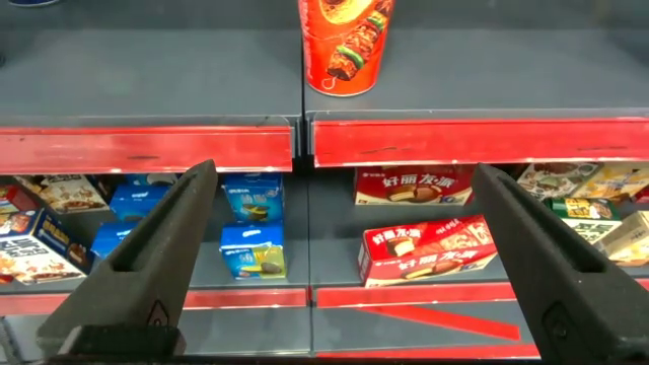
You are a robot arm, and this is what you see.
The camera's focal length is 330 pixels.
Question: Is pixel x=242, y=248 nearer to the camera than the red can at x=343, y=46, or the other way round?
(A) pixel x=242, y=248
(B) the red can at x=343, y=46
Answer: B

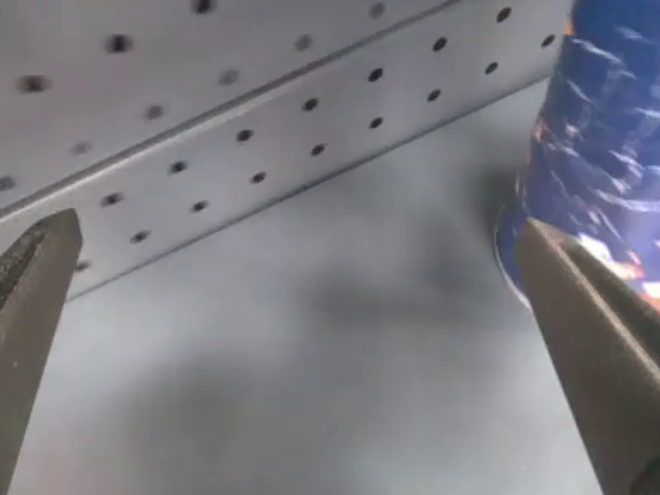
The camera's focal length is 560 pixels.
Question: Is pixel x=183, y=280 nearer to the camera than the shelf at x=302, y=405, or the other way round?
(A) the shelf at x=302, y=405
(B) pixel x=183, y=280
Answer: A

